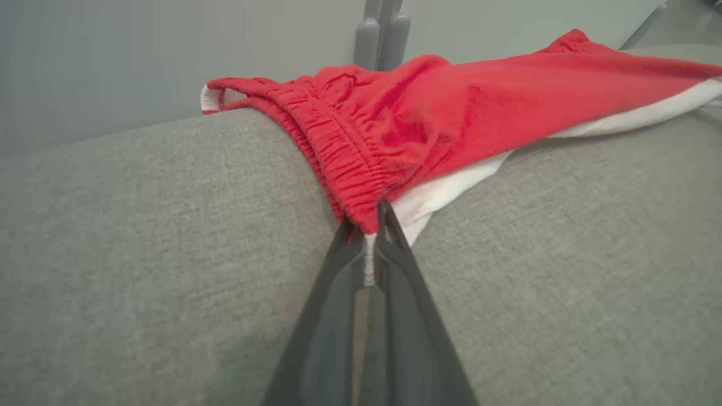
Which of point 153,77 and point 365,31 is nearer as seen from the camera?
point 153,77

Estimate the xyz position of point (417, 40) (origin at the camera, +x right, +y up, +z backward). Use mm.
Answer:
(97, 262, -464)

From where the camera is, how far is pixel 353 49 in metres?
0.420

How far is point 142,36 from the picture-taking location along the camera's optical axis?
11.08 inches

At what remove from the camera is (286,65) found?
39.1cm

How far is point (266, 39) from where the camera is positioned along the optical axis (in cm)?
35.2

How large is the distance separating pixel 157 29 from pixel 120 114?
119 millimetres

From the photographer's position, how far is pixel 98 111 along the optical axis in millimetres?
310

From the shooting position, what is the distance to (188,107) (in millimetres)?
364

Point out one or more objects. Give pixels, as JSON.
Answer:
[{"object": "garment", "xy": [450, 106]}]

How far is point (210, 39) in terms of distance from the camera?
12.54 inches

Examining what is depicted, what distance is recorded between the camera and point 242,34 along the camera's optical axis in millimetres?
332

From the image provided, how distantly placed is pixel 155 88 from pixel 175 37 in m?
0.070

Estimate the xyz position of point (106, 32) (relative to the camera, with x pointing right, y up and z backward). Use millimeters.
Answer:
(-257, 164, -261)

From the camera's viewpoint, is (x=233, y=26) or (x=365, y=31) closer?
(x=233, y=26)

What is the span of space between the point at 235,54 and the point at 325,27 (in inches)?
5.04
